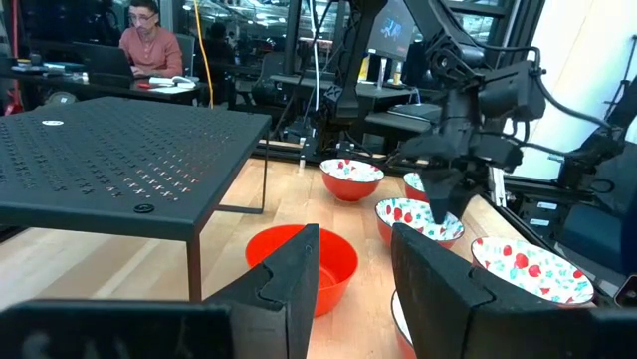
Is the mini bowl at column 343, row 180 still farther away than 100 cm along the line the tool tip is pointing? True or false?
false
